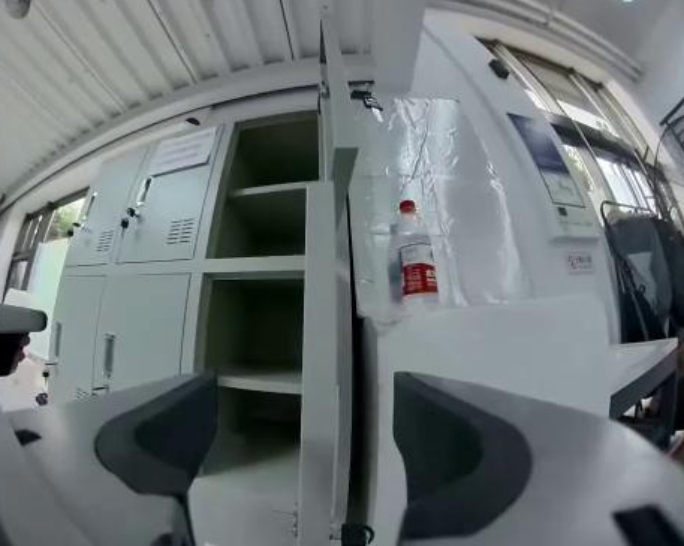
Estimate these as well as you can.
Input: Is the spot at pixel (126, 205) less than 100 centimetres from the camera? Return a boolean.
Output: true
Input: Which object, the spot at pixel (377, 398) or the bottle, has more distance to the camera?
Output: bottle
